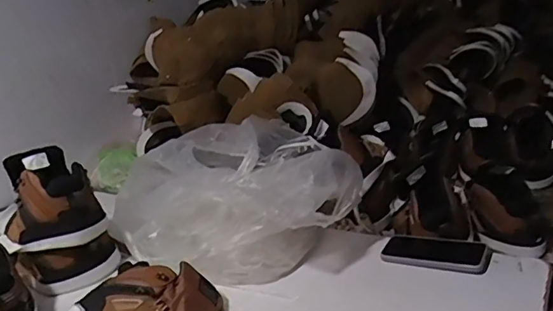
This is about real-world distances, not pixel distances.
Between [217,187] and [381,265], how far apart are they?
29.3cm

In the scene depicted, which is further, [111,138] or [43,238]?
[111,138]

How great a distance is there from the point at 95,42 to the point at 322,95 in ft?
2.231

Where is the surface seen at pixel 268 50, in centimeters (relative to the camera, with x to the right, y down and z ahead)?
(-2.2, -29.4, 139.2)

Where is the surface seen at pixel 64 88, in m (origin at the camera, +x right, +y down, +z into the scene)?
(-0.616, -0.195, 1.451)

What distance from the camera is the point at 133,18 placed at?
1.545 metres

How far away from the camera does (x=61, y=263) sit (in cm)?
83.0

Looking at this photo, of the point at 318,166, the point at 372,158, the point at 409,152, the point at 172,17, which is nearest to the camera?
the point at 318,166

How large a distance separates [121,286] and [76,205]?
20.4 centimetres

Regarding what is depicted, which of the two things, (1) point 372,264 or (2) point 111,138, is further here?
(2) point 111,138

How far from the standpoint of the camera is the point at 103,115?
1.504m

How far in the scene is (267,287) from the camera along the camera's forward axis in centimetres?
78.2

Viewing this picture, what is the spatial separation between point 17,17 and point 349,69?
0.926 meters

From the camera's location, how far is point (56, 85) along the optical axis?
4.738ft

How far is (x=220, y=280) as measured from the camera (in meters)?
0.797

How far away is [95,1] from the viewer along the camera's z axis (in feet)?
4.734

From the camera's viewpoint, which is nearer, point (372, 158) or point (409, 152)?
point (372, 158)

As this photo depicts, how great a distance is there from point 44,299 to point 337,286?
0.487m

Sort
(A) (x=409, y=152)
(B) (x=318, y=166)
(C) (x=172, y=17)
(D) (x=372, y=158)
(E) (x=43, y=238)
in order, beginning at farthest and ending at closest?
1. (C) (x=172, y=17)
2. (A) (x=409, y=152)
3. (D) (x=372, y=158)
4. (E) (x=43, y=238)
5. (B) (x=318, y=166)

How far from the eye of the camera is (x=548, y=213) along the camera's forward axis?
1.053m

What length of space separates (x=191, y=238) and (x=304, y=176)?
22.4 centimetres

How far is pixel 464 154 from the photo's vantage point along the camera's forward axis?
1155mm

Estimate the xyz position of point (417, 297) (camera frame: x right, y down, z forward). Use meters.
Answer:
(0.209, 0.211, 0.741)
